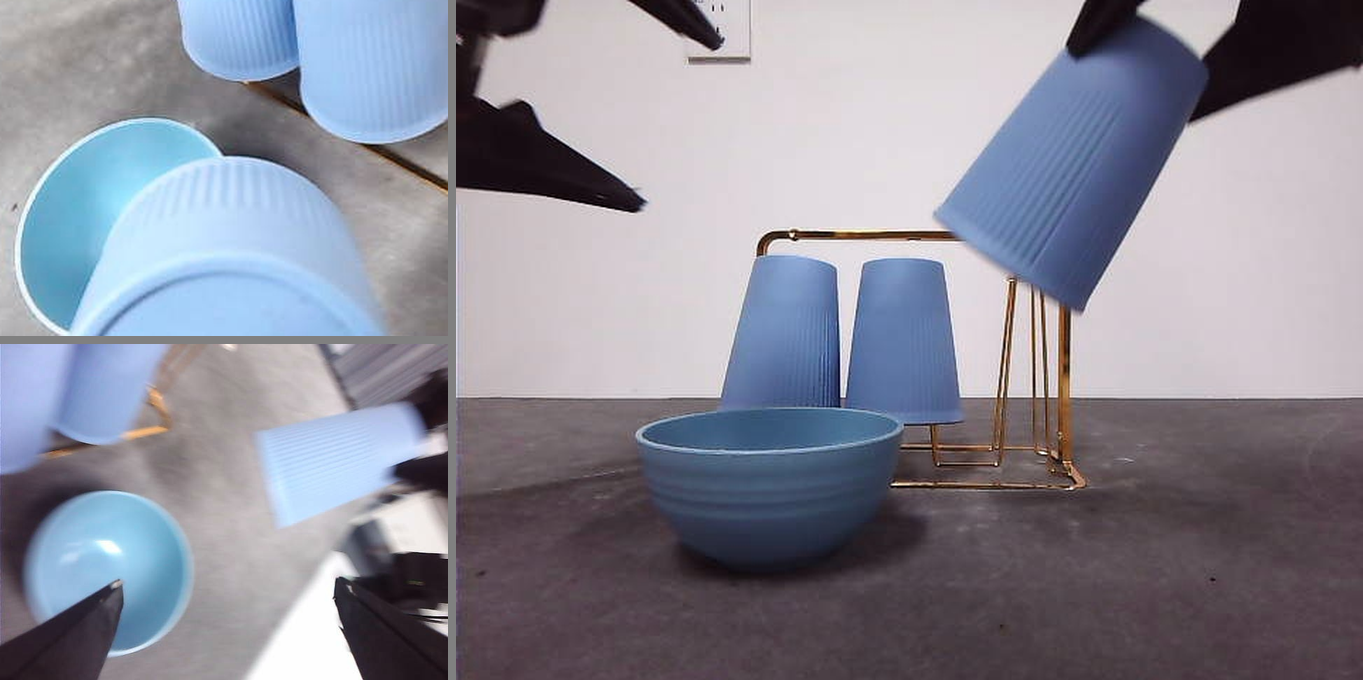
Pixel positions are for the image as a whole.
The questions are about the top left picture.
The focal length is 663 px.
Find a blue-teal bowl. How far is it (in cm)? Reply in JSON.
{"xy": [89, 223], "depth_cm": 36.9}
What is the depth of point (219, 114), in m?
0.403
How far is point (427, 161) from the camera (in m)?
0.344
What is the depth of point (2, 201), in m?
0.433
